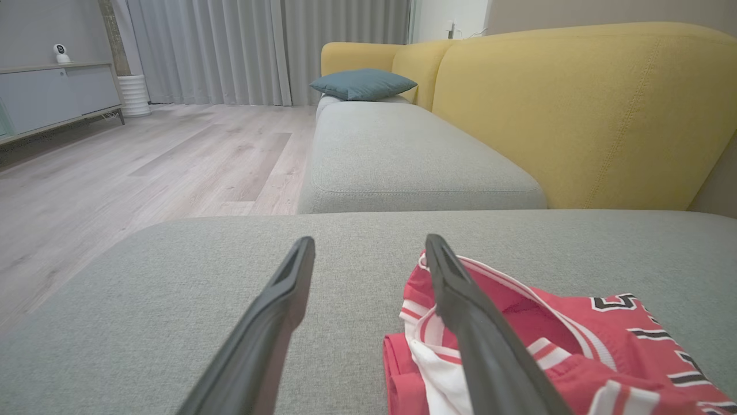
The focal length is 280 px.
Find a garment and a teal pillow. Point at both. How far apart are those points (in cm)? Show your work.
Garment: pixel (569, 342), depth ≈ 16.0 cm
Teal pillow: pixel (367, 84), depth ≈ 155.6 cm
Gap across the image ≈ 83.4 cm
Depth gap = 155.6 − 16.0 = 139.6 cm
Total distance = √(gap across the image² + depth gap²) = √(83.4² + 139.6²) = 162.6 cm
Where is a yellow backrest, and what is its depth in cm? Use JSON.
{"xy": [600, 102], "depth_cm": 54.5}
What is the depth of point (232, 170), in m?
1.530
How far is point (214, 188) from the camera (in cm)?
132.5
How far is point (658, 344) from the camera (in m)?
0.174
